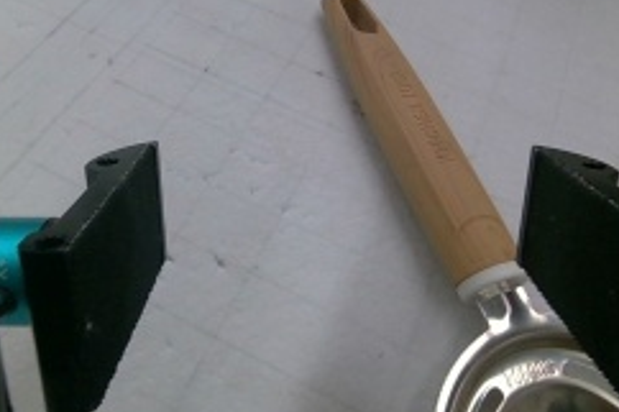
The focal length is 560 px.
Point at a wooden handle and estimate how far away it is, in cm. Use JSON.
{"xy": [466, 234], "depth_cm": 14.8}
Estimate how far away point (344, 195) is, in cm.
17.1
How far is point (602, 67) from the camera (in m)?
0.22
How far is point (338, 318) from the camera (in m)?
0.15
